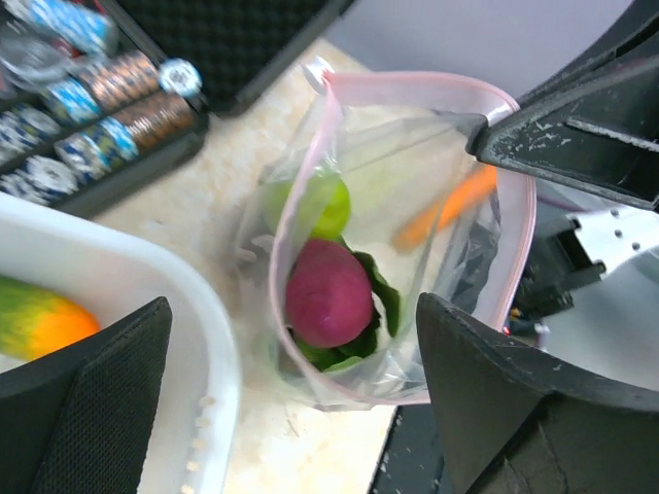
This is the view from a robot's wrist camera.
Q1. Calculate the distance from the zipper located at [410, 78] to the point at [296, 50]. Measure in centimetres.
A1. 30 cm

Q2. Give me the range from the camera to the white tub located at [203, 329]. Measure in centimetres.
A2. 27 cm

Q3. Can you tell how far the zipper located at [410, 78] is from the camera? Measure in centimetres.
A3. 20 cm

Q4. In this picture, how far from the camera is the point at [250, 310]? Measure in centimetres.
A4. 44 cm

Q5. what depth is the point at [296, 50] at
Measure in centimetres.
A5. 45 cm

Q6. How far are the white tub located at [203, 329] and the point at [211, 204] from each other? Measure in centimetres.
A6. 22 cm

